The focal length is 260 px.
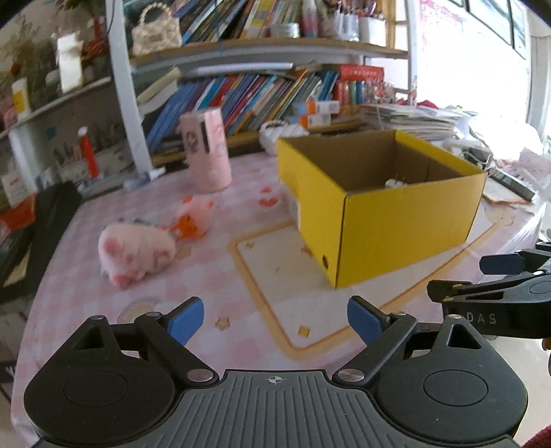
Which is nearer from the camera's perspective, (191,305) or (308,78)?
(191,305)

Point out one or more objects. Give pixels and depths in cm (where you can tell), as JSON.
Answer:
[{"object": "yellow cardboard box", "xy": [406, 221], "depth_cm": 24.8}, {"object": "white quilted bag", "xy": [279, 133]}, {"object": "pink cylinder", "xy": [207, 152], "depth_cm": 45.1}, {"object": "black case", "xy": [38, 224]}, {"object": "full bookshelf", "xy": [262, 90], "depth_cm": 67.8}]

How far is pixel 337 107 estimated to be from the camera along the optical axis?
73.5cm

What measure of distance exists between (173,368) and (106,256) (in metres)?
0.276

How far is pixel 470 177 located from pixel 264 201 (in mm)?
335

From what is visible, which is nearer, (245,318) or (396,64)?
(245,318)

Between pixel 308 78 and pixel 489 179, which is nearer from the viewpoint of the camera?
pixel 489 179

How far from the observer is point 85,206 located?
0.536m

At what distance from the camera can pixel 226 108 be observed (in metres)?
0.673

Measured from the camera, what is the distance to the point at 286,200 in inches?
16.09

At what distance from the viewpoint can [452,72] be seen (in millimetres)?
1096

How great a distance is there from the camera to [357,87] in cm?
83.1

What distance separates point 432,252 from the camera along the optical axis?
30.2 cm

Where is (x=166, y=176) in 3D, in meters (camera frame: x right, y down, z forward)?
(-0.285, -0.157, 0.606)

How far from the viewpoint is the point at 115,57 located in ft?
1.324

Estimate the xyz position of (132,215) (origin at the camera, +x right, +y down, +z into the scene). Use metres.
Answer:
(-0.295, -0.046, 0.464)

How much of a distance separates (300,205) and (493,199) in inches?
17.60

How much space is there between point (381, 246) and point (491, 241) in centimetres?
25.6
